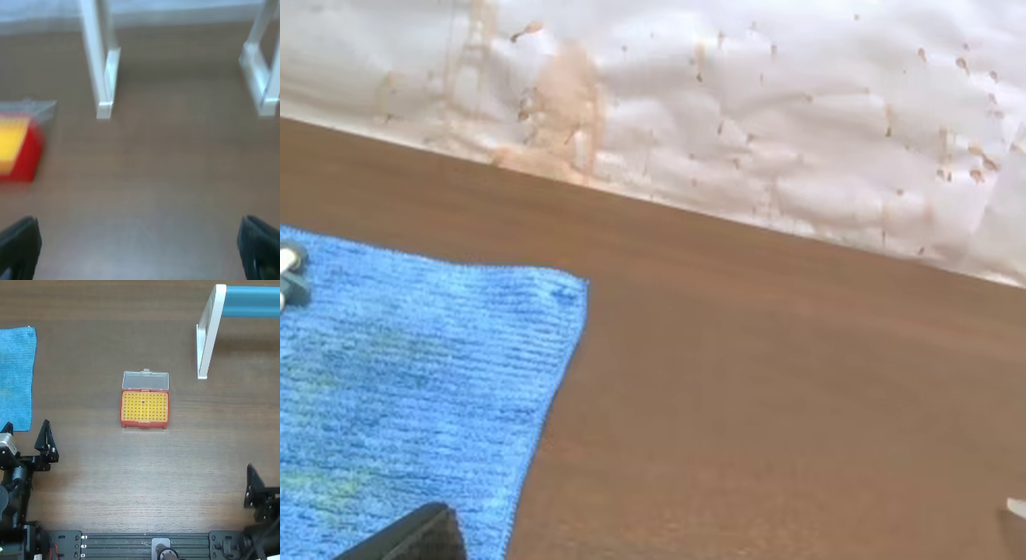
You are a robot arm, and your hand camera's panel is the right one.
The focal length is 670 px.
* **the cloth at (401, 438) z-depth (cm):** 30.6
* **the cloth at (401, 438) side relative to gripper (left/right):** left
